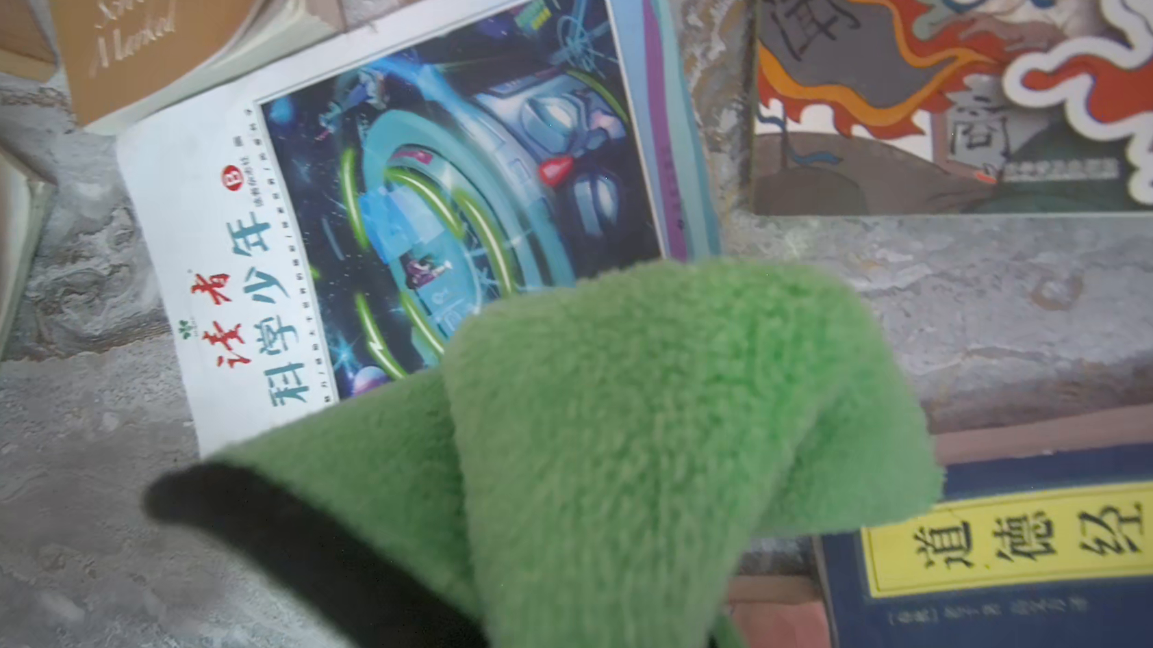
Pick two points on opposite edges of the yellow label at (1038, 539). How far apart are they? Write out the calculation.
Actual span ≈ 2.9 cm
Edge pixels: (1034, 491), (1042, 582)
Span in pixels = √((1042 − 1034)² + (582 − 491)²) = 91 px
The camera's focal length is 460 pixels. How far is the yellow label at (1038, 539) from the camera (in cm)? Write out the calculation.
Distance from the camera = focal length × actual span / span in pixels = 460 × 2.9 / 91 = 14.7 cm
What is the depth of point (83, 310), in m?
0.253
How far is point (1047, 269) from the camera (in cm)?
15.7
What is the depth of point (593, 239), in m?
0.185
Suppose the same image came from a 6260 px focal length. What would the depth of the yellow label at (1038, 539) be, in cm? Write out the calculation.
Distance from the camera = focal length × actual span / span in pixels = 6260 × 2.9 / 91 = 199.5 cm
